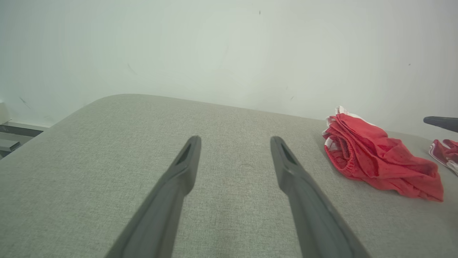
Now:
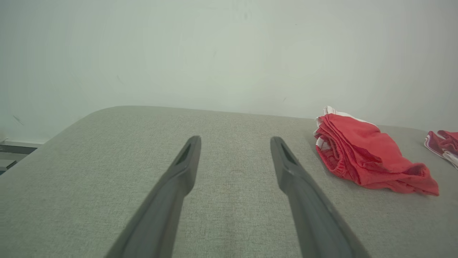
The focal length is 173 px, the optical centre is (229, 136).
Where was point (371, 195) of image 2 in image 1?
[377, 197]
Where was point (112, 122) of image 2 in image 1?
[121, 109]
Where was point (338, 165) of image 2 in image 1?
[348, 164]
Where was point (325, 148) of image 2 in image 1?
[333, 149]
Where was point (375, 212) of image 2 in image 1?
[380, 214]
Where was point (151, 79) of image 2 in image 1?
[160, 69]
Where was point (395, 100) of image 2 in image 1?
[401, 107]
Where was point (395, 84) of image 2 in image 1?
[403, 91]
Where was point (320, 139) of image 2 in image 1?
[329, 139]
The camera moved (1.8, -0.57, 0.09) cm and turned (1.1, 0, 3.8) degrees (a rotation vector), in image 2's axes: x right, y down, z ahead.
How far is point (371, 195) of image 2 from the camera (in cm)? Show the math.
Match in image 1: (377, 197)
Lens distortion: too large to triangulate
Depth: about 25.2 cm
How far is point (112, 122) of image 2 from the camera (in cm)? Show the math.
Match in image 1: (121, 109)
Lens distortion: small
With the camera's turn undone = (121, 109) rotated by (-1.1, 0, -3.8) degrees = (120, 120)
Disparity in x = 120 - 112 = 8 px, too small to triangulate
Depth: about 37.3 cm
